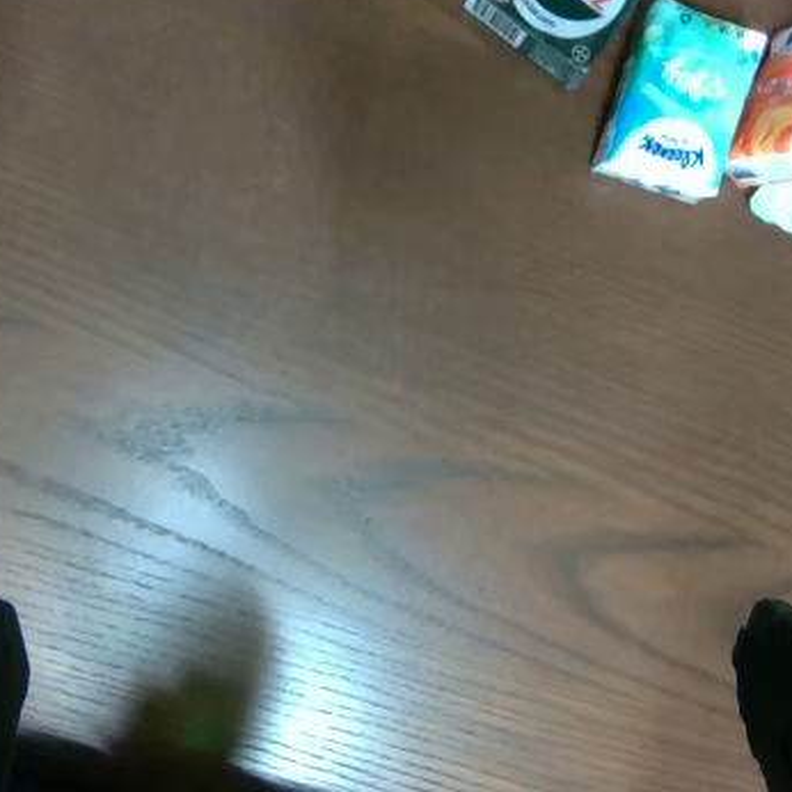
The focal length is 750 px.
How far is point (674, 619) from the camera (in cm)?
37.7
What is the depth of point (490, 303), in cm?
35.1
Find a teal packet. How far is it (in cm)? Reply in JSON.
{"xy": [697, 56], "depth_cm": 31.7}
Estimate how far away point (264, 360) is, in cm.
34.4
